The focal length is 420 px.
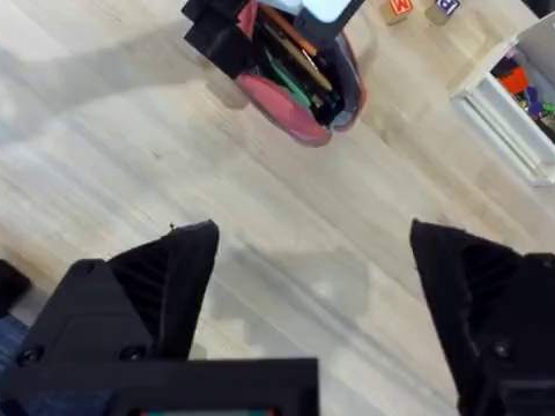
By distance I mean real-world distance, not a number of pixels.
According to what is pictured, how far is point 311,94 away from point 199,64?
0.146 m

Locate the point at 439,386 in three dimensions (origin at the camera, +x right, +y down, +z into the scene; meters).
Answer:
(0.223, 0.246, 0.569)

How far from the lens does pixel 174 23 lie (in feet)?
1.762

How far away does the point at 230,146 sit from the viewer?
1.776ft

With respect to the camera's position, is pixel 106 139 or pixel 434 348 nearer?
pixel 106 139

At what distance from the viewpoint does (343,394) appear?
1.807ft

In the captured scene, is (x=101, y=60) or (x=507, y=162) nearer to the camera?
(x=101, y=60)

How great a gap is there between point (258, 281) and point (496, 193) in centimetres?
36.3

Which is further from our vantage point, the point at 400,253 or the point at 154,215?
the point at 400,253

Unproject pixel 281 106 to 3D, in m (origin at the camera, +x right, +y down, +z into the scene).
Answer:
(0.005, -0.119, 0.496)

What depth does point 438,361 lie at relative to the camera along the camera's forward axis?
1.869ft

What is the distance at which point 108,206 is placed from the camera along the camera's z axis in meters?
0.520

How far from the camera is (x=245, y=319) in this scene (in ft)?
1.760

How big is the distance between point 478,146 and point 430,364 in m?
0.315

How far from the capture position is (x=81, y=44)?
0.522m

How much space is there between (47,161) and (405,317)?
1.596 feet

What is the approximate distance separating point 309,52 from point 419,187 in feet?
0.768

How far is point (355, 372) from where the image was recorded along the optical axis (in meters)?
0.553

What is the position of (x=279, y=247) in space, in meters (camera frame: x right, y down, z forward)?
(0.003, 0.051, 0.545)

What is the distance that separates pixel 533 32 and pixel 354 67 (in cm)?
25.4

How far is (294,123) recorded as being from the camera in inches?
19.81
